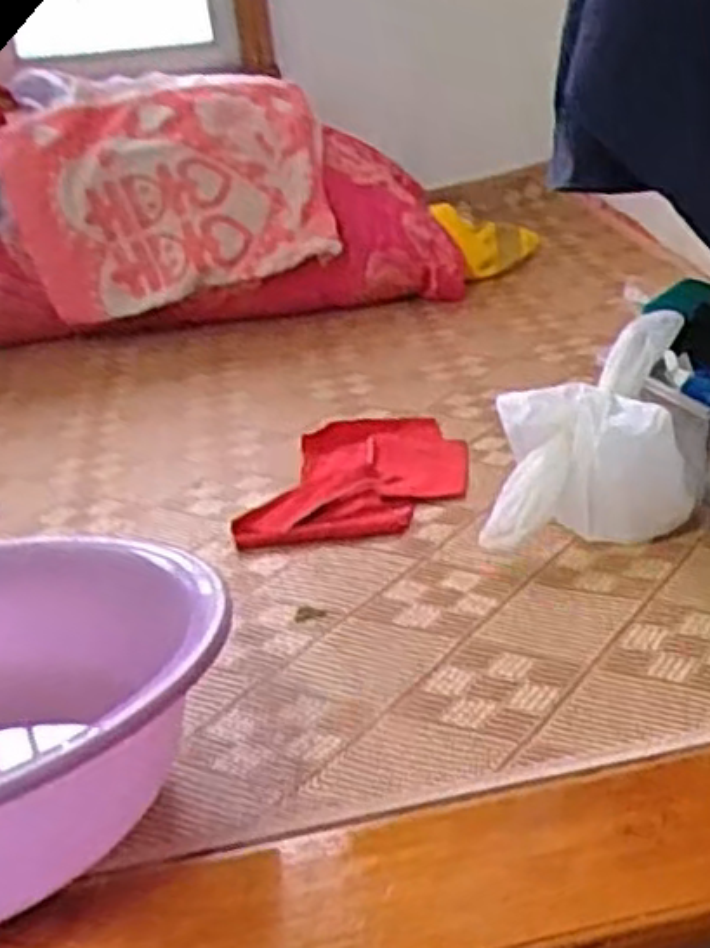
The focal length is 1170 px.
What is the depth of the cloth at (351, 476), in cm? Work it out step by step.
Edges: (235, 518), (466, 492)
Actual span: about 22.9 cm
Apparent span = sqrt((466 - 235)^2 + (518 - 492)^2) = 232 px
Depth = focal length * actual span / apparent span = 1170 * 22.9 / 232 = 115.5 cm
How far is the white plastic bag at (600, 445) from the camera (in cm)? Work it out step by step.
Edges: (635, 318), (635, 544)
Actual span: about 19.7 cm
Apparent span = 544 - 318 = 226 px
Depth = focal length * actual span / apparent span = 1170 * 19.7 / 226 = 102.0 cm
